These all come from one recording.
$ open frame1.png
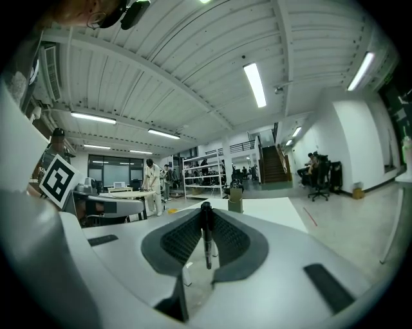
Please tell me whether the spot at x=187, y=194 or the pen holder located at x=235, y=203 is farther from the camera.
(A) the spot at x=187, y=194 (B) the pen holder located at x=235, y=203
A
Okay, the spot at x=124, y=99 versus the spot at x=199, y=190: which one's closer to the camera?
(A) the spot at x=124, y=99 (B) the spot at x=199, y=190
A
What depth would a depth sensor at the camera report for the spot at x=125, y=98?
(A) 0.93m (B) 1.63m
B
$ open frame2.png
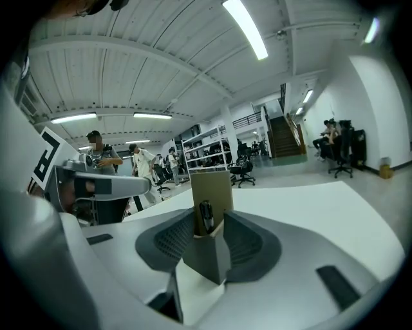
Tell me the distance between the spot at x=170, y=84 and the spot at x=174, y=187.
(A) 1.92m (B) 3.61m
B
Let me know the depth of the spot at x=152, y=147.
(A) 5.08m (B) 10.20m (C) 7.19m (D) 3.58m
A
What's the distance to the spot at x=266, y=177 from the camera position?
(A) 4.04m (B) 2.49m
B
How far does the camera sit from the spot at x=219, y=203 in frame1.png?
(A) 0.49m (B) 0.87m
B
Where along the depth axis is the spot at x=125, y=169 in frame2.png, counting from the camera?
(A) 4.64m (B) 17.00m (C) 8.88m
A
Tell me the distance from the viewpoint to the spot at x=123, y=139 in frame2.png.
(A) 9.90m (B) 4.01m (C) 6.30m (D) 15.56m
B
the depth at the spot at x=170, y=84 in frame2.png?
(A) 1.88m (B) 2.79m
A
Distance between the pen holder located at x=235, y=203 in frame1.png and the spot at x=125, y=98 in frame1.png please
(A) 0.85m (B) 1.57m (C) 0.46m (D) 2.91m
D
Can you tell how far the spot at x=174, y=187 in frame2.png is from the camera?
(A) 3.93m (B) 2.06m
A
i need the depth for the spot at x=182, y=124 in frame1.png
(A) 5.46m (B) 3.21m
B
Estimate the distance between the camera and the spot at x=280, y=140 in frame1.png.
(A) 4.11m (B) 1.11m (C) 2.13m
A
